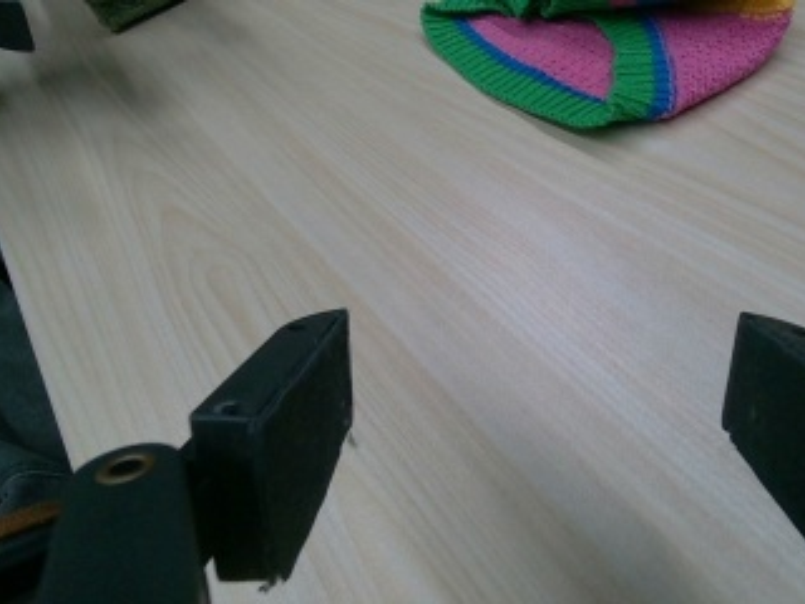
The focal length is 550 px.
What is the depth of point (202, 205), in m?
0.244
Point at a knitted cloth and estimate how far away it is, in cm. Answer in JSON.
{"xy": [594, 64], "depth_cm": 24.4}
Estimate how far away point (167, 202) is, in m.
0.251
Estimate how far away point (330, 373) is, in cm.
8.4
